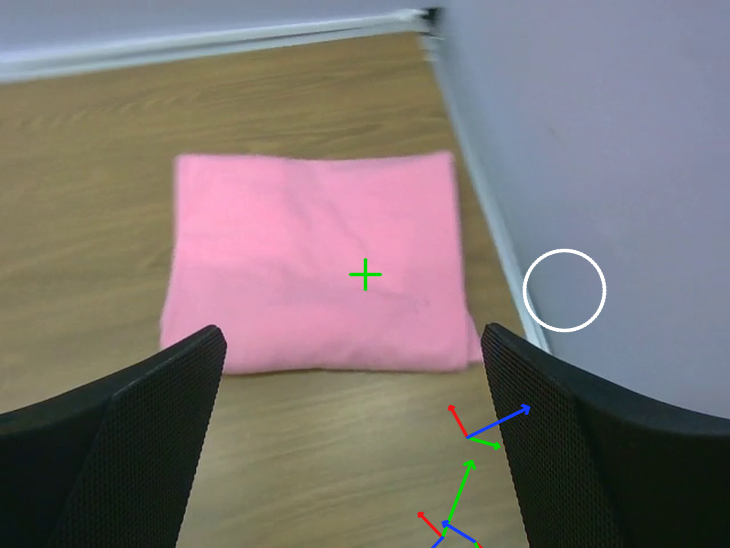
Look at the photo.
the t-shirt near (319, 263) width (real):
0.252 m.
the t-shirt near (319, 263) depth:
0.396 m.
